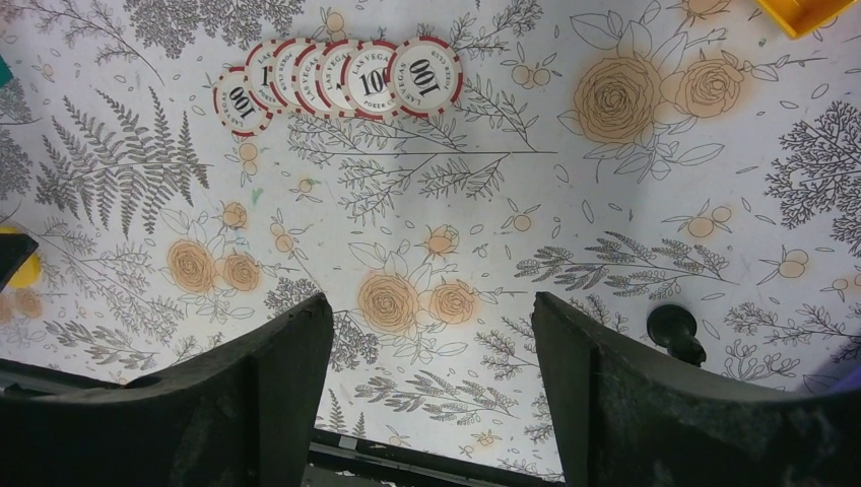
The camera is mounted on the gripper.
Q: For alignment with the small black knob at (671,324), is a left correction of the hand required? Return a boolean.
A: false
Q: Estimate how much forward motion is left before the fingertips come level with the small black knob at (671,324).
A: Around 3.4 cm to go.
